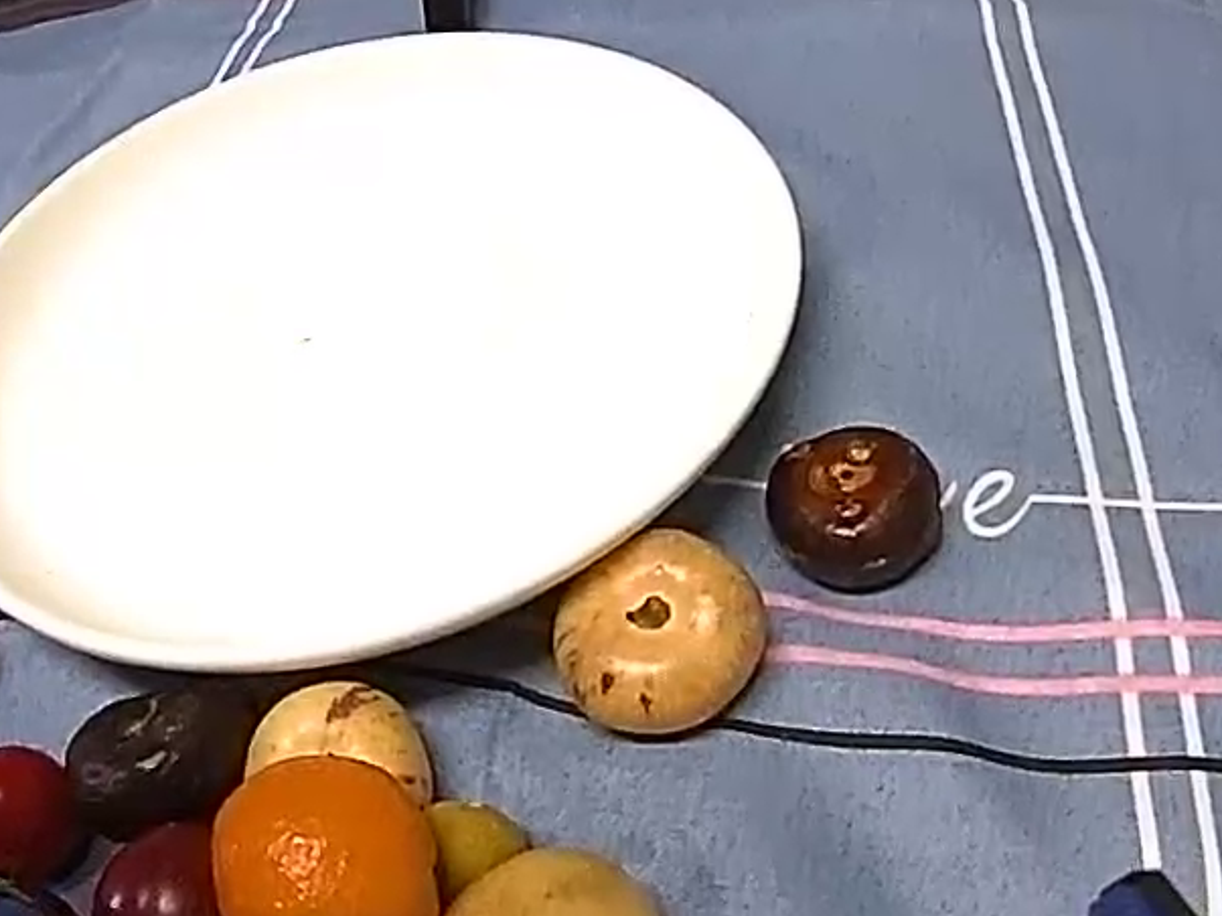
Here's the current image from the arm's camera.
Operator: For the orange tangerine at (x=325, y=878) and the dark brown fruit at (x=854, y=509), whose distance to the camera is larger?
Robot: The dark brown fruit is further.
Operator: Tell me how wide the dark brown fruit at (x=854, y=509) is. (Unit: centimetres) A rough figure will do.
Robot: It's about 4 centimetres across.
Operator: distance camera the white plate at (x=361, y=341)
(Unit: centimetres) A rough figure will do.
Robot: Depth: 36 centimetres.
